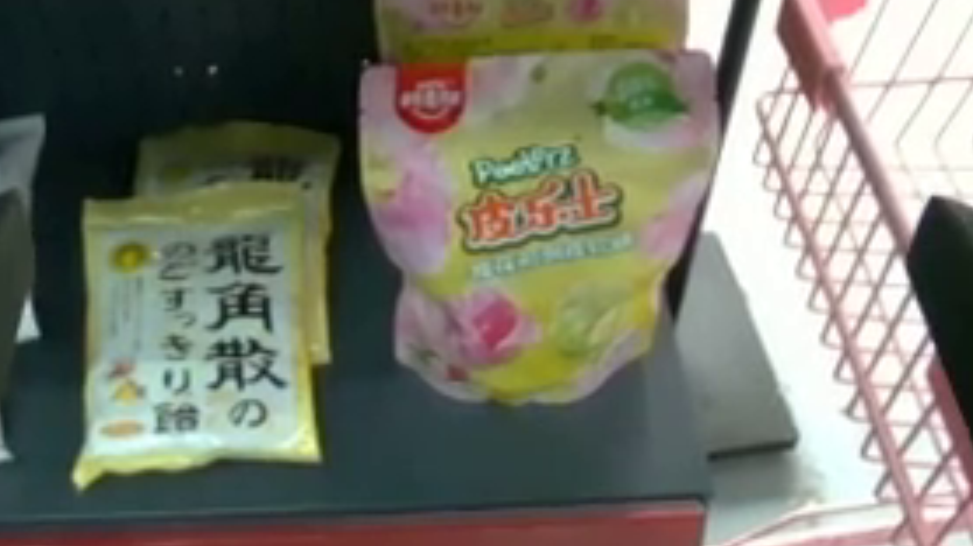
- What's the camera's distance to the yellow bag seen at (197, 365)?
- The yellow bag seen at (197, 365) sits about 63.2 cm away.
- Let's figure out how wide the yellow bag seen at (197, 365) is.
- About 12.0 cm across.
